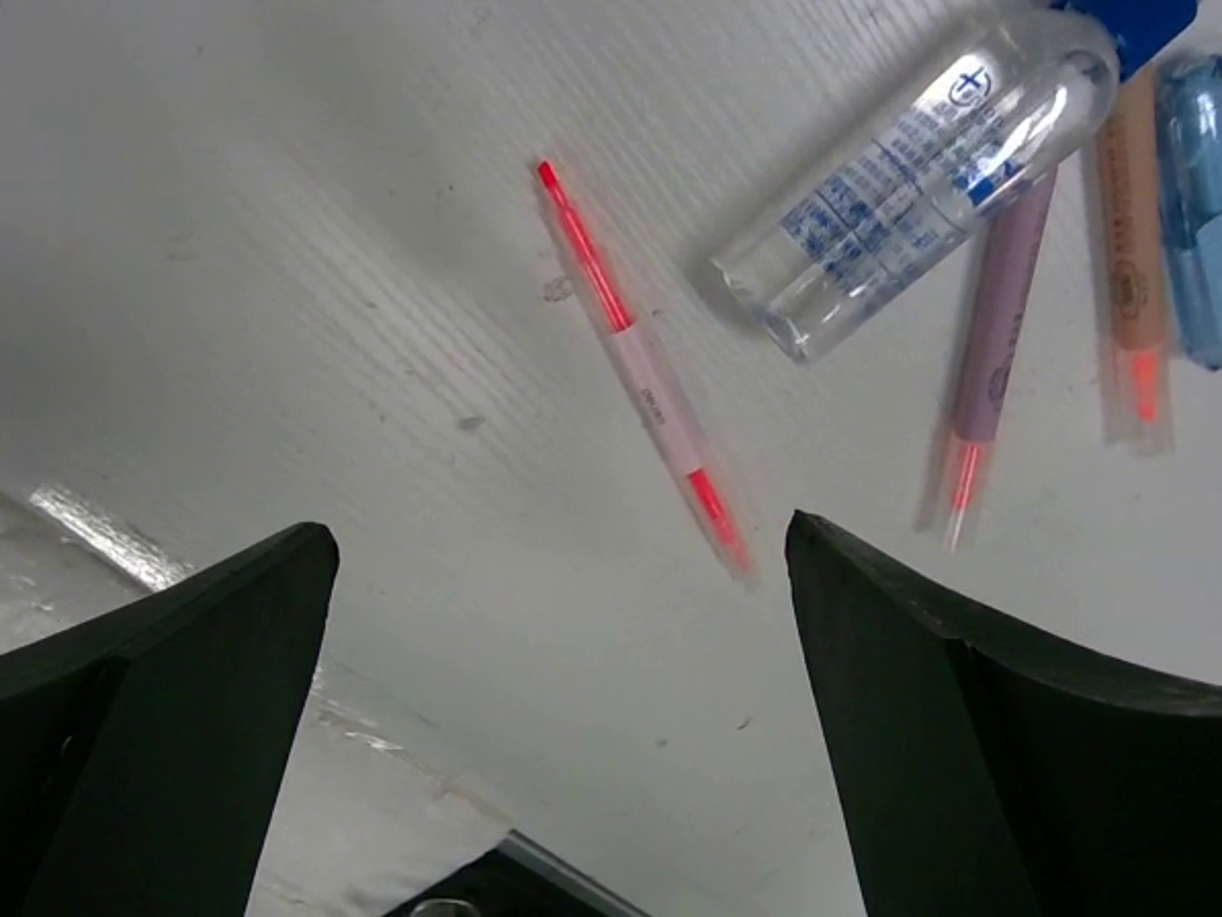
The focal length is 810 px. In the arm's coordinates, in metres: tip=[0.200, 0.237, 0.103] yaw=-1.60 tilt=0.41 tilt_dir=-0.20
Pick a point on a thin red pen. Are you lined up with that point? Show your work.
Thin red pen: pixel (639, 369)
Going straight down, the gripper lands at: (546, 370)
Error right in the picture ~ 0.025 m
Error up in the picture ~ 0.000 m
Picture right, in the arm's axes = (cos(yaw), sin(yaw)) = (cos(-1.60), sin(-1.60)) = (-0.029, -1.000)
Picture up, in the arm's axes = (-sin(yaw), cos(yaw)) = (1.000, -0.029)
Move = error right * picture right + error up * picture up = 0.025 * (-0.029, -1.000) + 0.000 * (1.000, -0.029) = (-0.001, -0.025) m
Target = tip + move = (0.200, 0.237) + (-0.001, -0.025) = (0.199, 0.212) m
Distance to move = sqrt((-0.001)**2 + (-0.025)**2) = 0.025 m
Lined up (within 0.02 m)? 0.025 >= 0.02, so no
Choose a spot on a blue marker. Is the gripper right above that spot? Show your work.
Blue marker: pixel (1202, 201)
Going straight down, the gripper lands at: (546, 370)
Error right in the picture ~ 0.161 m
Error up in the picture ~ 0.045 m
Picture right, in the arm's axes = (cos(yaw), sin(yaw)) = (cos(-1.60), sin(-1.60)) = (-0.029, -1.000)
Picture up, in the arm's axes = (-sin(yaw), cos(yaw)) = (1.000, -0.029)
Move = error right * picture right + error up * picture up = 0.161 * (-0.029, -1.000) + 0.045 * (1.000, -0.029) = (0.040, -0.162) m
Target = tip + move = (0.200, 0.237) + (0.040, -0.162) = (0.240, 0.075) m
Distance to move = sqrt(0.040**2 + (-0.162)**2) = 0.167 m
Lined up (within 0.02 m)? 0.167 >= 0.02, so no
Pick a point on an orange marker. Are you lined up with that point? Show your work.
Orange marker: pixel (1130, 263)
Going straight down, the gripper lands at: (546, 370)
Error right in the picture ~ 0.150 m
Error up in the picture ~ 0.028 m
Picture right, in the arm's axes = (cos(yaw), sin(yaw)) = (cos(-1.60), sin(-1.60)) = (-0.029, -1.000)
Picture up, in the arm's axes = (-sin(yaw), cos(yaw)) = (1.000, -0.029)
Move = error right * picture right + error up * picture up = 0.150 * (-0.029, -1.000) + 0.028 * (1.000, -0.029) = (0.024, -0.151) m
Target = tip + move = (0.200, 0.237) + (0.024, -0.151) = (0.224, 0.086) m
Distance to move = sqrt(0.024**2 + (-0.151)**2) = 0.153 m
Lined up (within 0.02 m)? 0.153 >= 0.02, so no
